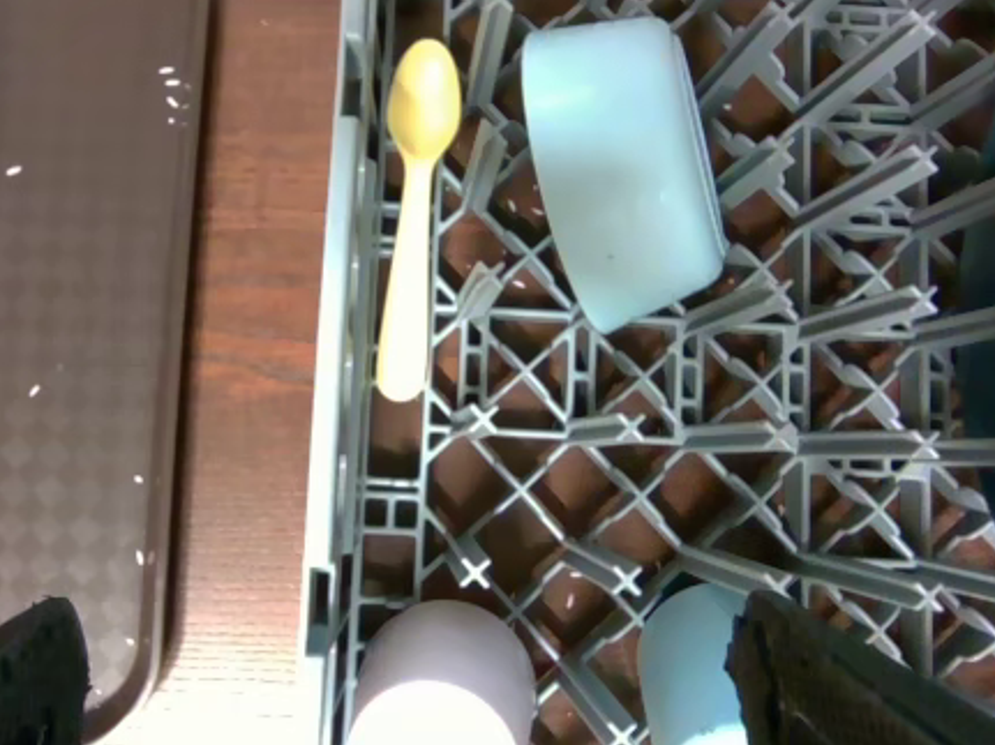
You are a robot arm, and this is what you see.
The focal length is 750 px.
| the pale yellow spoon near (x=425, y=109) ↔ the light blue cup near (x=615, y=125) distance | 11.0 cm |
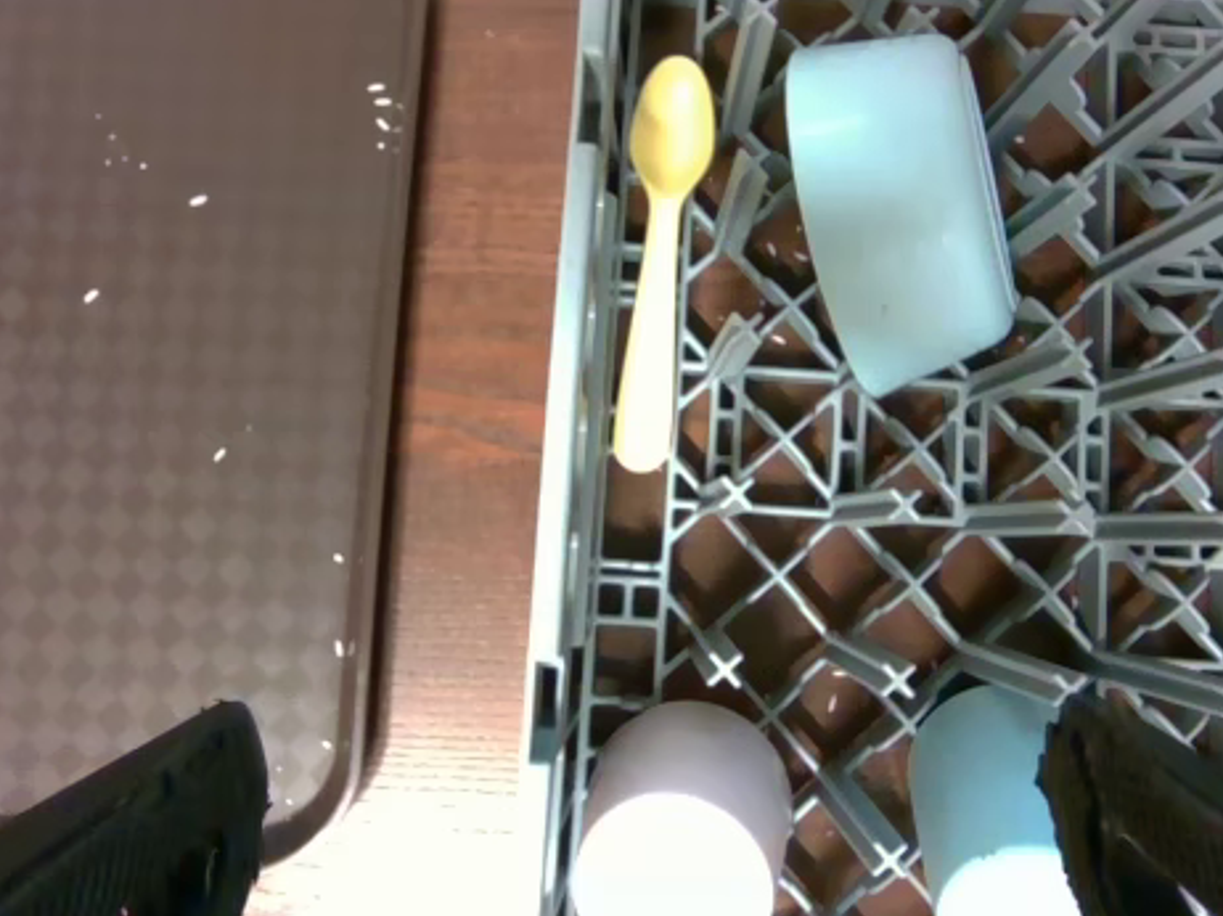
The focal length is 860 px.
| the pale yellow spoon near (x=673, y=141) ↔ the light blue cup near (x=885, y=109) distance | 10.4 cm |
